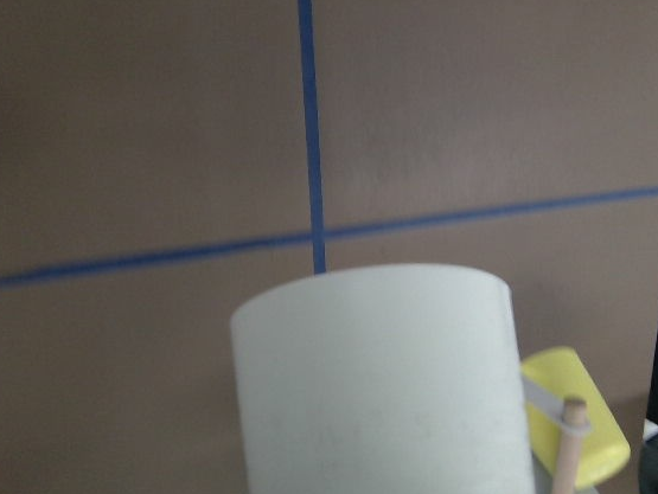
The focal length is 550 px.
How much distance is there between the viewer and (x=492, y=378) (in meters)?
0.139

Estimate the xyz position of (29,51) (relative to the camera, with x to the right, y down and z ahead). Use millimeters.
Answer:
(-178, -116, 329)

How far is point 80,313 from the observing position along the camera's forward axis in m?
0.378

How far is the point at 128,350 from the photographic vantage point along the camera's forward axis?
397mm

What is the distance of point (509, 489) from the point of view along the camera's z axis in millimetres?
137

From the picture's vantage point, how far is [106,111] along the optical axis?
353 millimetres

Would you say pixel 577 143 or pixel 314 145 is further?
pixel 577 143

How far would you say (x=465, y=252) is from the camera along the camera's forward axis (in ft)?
1.592

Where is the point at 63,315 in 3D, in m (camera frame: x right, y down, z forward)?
(-0.178, 0.046, 0.374)

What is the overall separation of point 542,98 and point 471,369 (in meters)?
0.405

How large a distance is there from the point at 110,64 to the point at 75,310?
16.4 centimetres

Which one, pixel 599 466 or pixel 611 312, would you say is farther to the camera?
pixel 611 312

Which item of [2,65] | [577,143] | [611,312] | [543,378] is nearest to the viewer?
[2,65]

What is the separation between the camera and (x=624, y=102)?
0.509m

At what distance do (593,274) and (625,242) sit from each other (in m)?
0.049

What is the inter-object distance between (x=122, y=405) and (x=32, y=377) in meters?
0.064

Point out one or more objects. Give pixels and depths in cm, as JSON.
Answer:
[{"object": "yellow cup", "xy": [604, 442], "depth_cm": 37.2}]

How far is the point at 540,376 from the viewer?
0.407 metres
